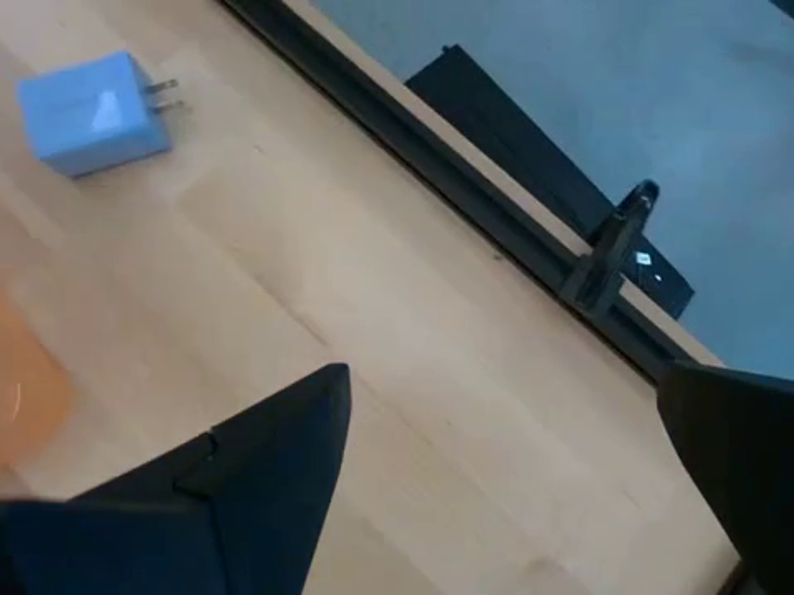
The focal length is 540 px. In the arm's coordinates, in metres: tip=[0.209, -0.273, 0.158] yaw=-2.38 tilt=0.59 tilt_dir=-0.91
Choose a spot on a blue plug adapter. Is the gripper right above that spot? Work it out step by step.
Blue plug adapter: pixel (90, 109)
Going straight down, the gripper lands at: (457, 408)
Gap right in the image ≈ -0.185 m
Gap up in the image ≈ 0.143 m
Image right, in the arm's axes = (cos(yaw), sin(yaw)) = (cos(-2.38), sin(-2.38)) = (-0.724, -0.690)
Image up, in the arm's axes = (-sin(yaw), cos(yaw)) = (0.690, -0.724)
Move = gap right × image right + gap up × image up = -0.185 × (-0.724, -0.690) + 0.143 × (0.690, -0.724) = (0.233, 0.024) m
Target = tip + move = (0.209, -0.273) + (0.233, 0.024) = (0.442, -0.249) m
Distance to move = √(0.233² + 0.024²) = 0.234 m
Lined up (within 0.02 m)? 0.234 ≥ 0.02, so no
